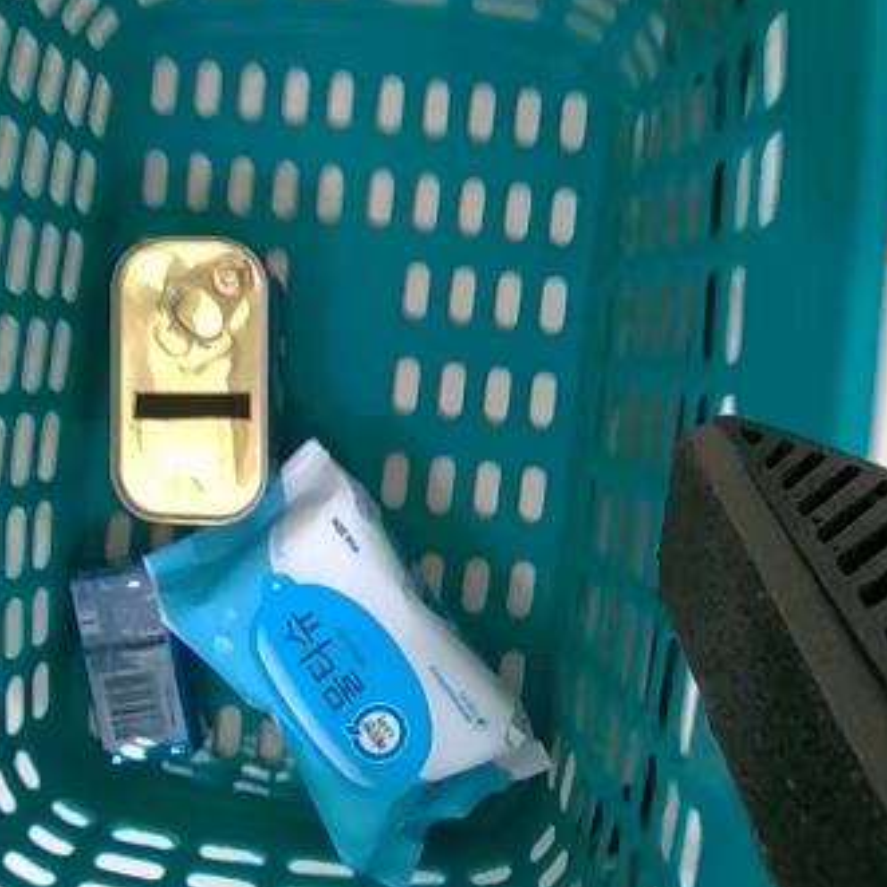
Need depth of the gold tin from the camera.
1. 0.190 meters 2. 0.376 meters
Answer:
2
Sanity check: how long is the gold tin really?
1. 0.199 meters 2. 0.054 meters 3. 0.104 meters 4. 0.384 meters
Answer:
3
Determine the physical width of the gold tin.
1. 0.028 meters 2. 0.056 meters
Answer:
2
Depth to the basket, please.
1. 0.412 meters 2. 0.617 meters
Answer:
1
